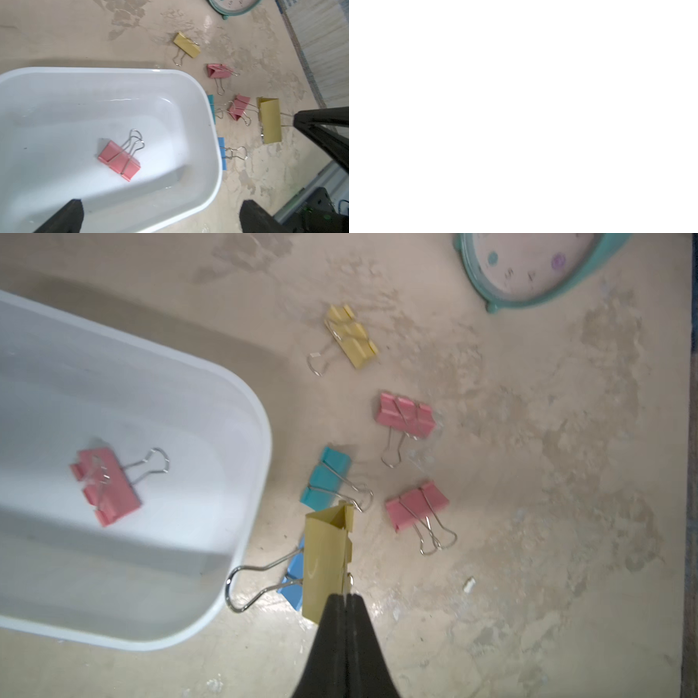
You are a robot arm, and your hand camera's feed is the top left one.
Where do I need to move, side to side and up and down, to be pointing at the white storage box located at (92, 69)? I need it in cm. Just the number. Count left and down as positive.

(7.3, -4.8)

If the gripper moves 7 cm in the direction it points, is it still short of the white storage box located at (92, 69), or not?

Yes.

